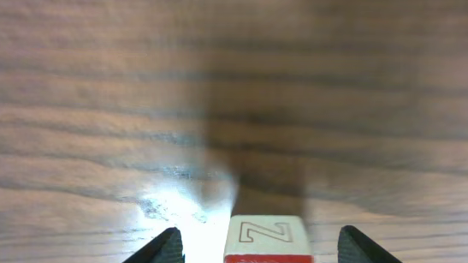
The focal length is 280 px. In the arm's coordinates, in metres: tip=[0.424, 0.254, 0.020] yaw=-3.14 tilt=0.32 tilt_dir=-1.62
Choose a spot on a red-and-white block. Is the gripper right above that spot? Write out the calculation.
Red-and-white block: pixel (269, 261)
Going straight down, the gripper lands at: (256, 248)
Offset right in the image ≈ 0.004 m
Offset up in the image ≈ -0.002 m
Image right, in the arm's axes = (cos(yaw), sin(yaw)) = (cos(-3.14), sin(-3.14)) = (-1.000, -0.002)
Image up, in the arm's axes = (-sin(yaw), cos(yaw)) = (0.002, -1.000)
Move = offset right * image right + offset up * image up = 0.004 * (-1.000, -0.002) + (-0.002) * (0.002, -1.000) = (-0.004, 0.002) m
Target = tip + move = (0.424, 0.254) + (-0.004, 0.002) = (0.420, 0.256) m
Distance to move = sqrt((-0.004)^2 + 0.002^2) = 0.004 m
Lined up (within 0.02 m)? 0.004 < 0.02, so yes
